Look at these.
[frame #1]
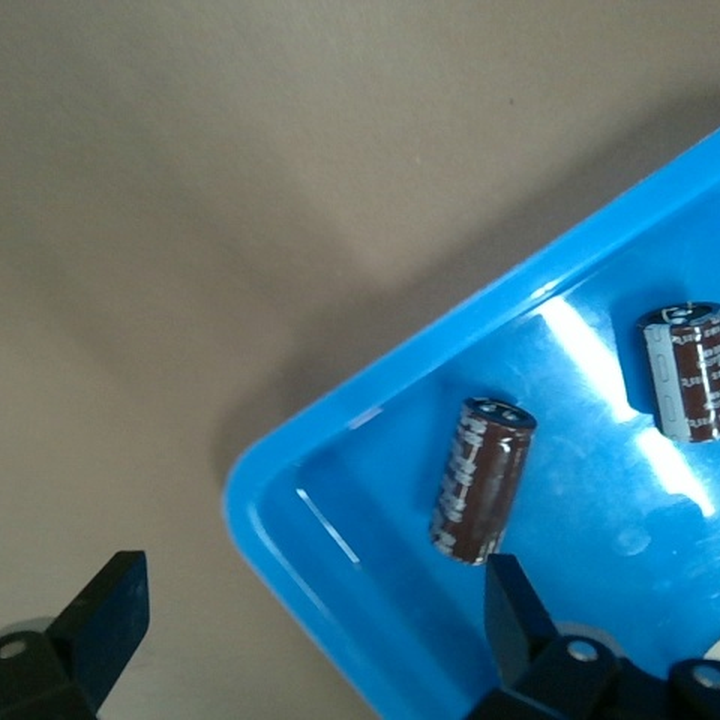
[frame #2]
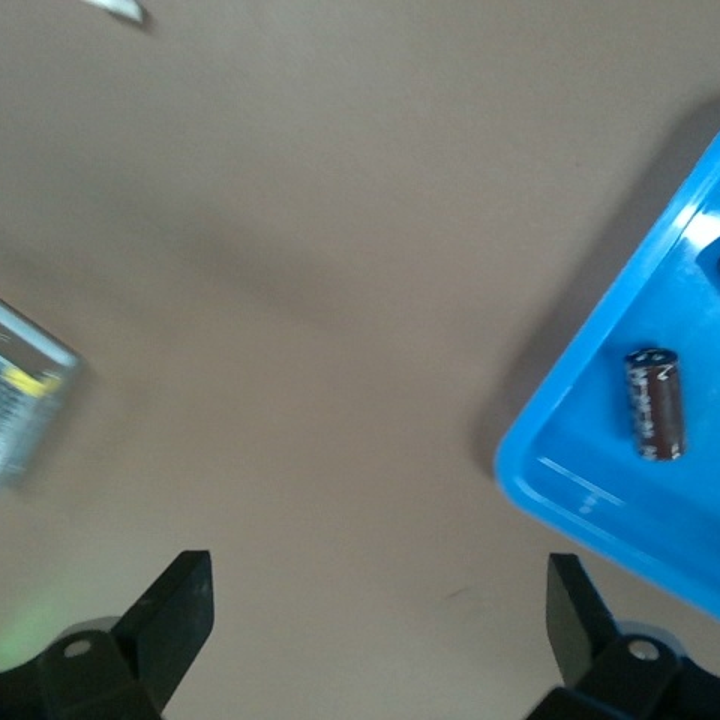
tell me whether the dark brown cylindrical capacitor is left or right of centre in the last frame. Right.
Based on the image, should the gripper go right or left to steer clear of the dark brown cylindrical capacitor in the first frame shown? Left.
